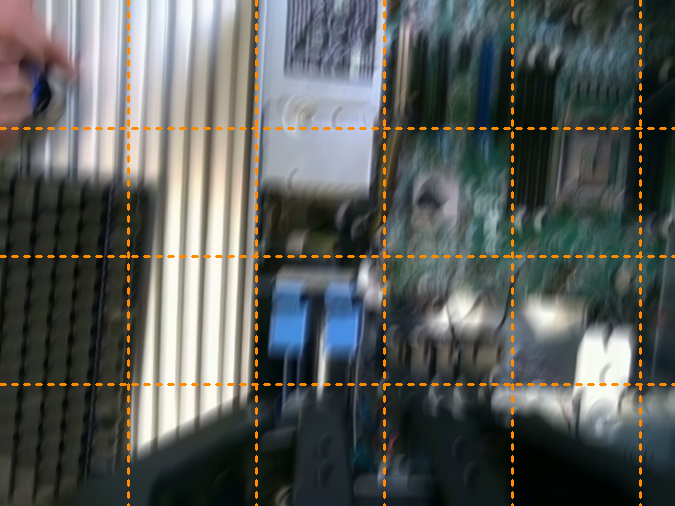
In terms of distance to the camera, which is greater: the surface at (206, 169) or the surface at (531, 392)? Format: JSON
{"answer": "surface at (206, 169)"}
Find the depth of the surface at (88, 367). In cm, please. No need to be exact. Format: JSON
{"answer_cm": 36}
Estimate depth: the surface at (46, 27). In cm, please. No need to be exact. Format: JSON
{"answer_cm": 34}
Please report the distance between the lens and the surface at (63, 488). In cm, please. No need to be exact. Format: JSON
{"answer_cm": 36}
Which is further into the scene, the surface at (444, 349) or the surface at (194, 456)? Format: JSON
{"answer": "surface at (444, 349)"}
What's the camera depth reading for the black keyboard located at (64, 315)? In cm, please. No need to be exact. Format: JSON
{"answer_cm": 35}
